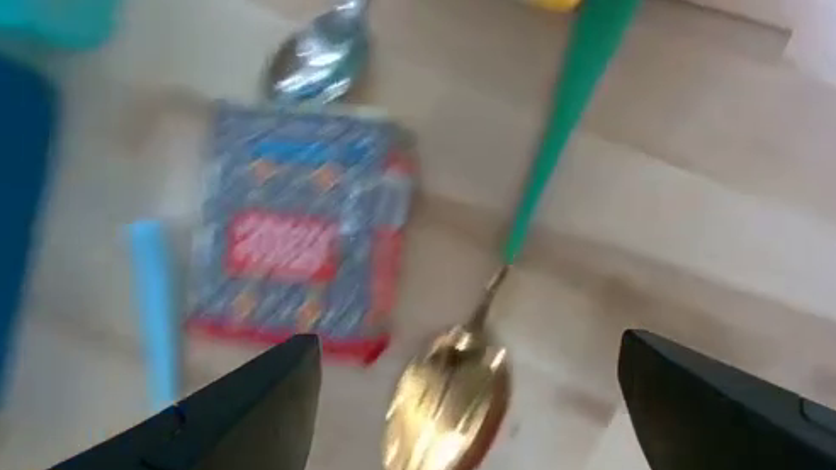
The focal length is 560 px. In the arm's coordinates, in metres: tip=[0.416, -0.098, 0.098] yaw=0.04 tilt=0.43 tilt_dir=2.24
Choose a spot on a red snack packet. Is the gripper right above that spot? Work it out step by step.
Red snack packet: at (301, 243)
Where the gripper would land: (529, 313)
Error right in the picture ≈ -0.069 m
Error up in the picture ≈ 0.025 m
Picture right, in the arm's axes = (cos(yaw), sin(yaw)) = (cos(0.04), sin(0.04)) = (0.999, 0.040)
Picture up, in the arm's axes = (-sin(yaw), cos(yaw)) = (-0.040, 0.999)
Move = error right × picture right + error up × picture up = -0.069 × (0.999, 0.040) + 0.025 × (-0.040, 0.999) = (-0.070, 0.022) m
Goal = tip + move = (0.416, -0.098) + (-0.070, 0.022) = (0.346, -0.076) m
Distance to move = √((-0.070)² + 0.022²) = 0.073 m
Lined up (within 0.02 m)? 0.073 ≥ 0.02, so no
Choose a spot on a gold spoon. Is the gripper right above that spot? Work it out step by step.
Gold spoon: at (449, 411)
Where the gripper would land: (529, 313)
Error right in the picture ≈ -0.024 m
Error up in the picture ≈ -0.032 m
Picture right, in the arm's axes = (cos(yaw), sin(yaw)) = (cos(0.04), sin(0.04)) = (0.999, 0.040)
Picture up, in the arm's axes = (-sin(yaw), cos(yaw)) = (-0.040, 0.999)
Move = error right × picture right + error up × picture up = -0.024 × (0.999, 0.040) + (-0.032) × (-0.040, 0.999) = (-0.023, -0.033) m
Goal = tip + move = (0.416, -0.098) + (-0.023, -0.033) = (0.393, -0.131) m
Distance to move = √((-0.023)² + (-0.033)²) = 0.040 m
Lined up (within 0.02 m)? 0.040 ≥ 0.02, so no
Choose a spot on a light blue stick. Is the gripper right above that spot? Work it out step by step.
Light blue stick: at (152, 306)
Where the gripper would land: (529, 313)
Error right in the picture ≈ -0.153 m
Error up in the picture ≈ 0.000 m
Picture right, in the arm's axes = (cos(yaw), sin(yaw)) = (cos(0.04), sin(0.04)) = (0.999, 0.040)
Picture up, in the arm's axes = (-sin(yaw), cos(yaw)) = (-0.040, 0.999)
Move = error right × picture right + error up × picture up = -0.153 × (0.999, 0.040) + 0.000 × (-0.040, 0.999) = (-0.153, -0.006) m
Goal = tip + move = (0.416, -0.098) + (-0.153, -0.006) = (0.263, -0.104) m
Distance to move = √((-0.153)² + (-0.006)²) = 0.153 m
Lined up (within 0.02 m)? 0.153 ≥ 0.02, so no
